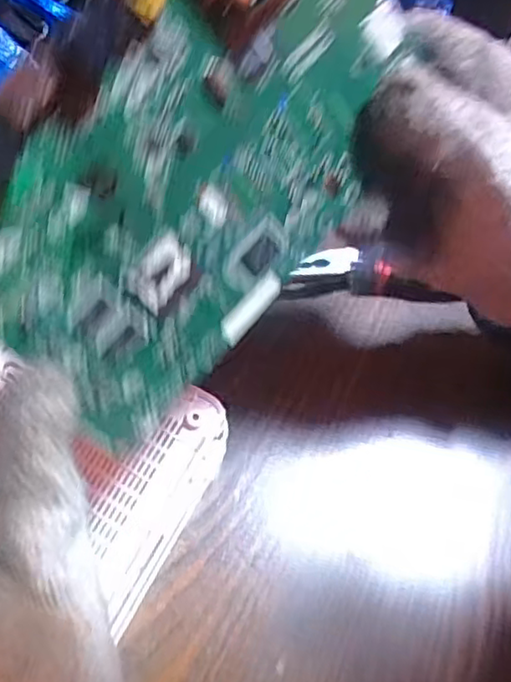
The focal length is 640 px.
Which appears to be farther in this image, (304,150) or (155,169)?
(304,150)

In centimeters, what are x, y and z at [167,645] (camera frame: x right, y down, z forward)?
(-4.0, 13.3, 29.2)

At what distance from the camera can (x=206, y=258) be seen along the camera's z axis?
201 millimetres

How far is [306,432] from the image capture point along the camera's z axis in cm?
34.9

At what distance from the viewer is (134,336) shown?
195mm

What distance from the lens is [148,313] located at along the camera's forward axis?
19.5cm

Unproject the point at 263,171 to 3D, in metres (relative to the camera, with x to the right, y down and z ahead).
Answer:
(0.002, -0.054, 0.201)

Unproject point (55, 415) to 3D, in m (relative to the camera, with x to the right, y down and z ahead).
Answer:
(-0.054, 0.020, 0.168)

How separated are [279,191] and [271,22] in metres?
0.051

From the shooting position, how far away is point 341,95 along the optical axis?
20.5cm

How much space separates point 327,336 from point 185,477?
4.54 inches

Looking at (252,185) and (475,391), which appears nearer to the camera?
(252,185)

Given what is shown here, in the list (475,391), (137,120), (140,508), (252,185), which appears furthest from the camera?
(475,391)

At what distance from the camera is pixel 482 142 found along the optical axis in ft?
0.684

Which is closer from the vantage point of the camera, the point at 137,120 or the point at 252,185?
the point at 137,120

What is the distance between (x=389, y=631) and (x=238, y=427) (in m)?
0.111

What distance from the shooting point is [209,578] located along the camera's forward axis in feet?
1.005

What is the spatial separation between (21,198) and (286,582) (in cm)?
22.2

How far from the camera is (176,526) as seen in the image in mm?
292

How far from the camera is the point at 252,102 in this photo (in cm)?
18.9

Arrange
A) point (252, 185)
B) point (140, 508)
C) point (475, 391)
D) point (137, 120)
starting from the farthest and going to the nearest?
point (475, 391) > point (140, 508) > point (252, 185) > point (137, 120)

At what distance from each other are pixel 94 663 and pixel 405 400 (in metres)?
0.255

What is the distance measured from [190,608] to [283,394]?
115 mm
